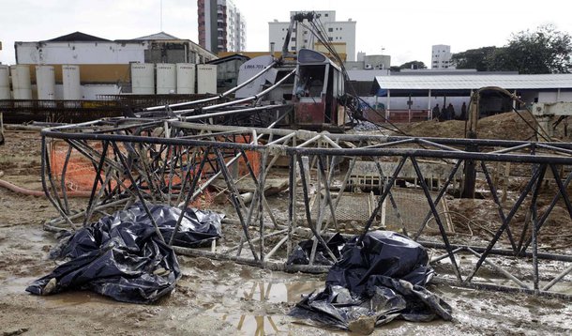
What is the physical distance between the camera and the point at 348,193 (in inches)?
322

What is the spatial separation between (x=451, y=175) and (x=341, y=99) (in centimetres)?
1046

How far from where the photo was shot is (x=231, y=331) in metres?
3.83

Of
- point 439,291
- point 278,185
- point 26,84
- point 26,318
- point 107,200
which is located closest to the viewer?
point 26,318

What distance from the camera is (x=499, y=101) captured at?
35500mm

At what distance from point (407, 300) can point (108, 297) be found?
2783mm

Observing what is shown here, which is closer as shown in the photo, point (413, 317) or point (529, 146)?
point (413, 317)

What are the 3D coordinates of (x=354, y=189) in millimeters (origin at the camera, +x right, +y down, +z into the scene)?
(1392, 426, 9297)

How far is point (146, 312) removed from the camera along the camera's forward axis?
4113 millimetres

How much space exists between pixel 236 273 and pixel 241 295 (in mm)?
572

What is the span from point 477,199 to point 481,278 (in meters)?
4.42

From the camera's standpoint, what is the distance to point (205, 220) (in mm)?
6535

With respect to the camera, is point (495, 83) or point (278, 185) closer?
point (278, 185)

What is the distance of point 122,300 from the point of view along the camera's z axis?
429 centimetres

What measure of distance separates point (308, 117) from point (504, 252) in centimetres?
830

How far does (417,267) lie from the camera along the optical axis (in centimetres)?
446

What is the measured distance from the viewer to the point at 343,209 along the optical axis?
7.57 metres

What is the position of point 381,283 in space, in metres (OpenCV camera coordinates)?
(0.88, 1.07, 4.23)

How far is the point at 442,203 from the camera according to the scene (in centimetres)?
770

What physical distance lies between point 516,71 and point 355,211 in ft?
158

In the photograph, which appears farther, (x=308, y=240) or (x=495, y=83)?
(x=495, y=83)

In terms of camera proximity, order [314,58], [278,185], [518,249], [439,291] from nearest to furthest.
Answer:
1. [439,291]
2. [518,249]
3. [278,185]
4. [314,58]

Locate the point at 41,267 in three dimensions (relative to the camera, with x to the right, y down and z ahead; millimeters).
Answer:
(-2765, 1120, 5211)
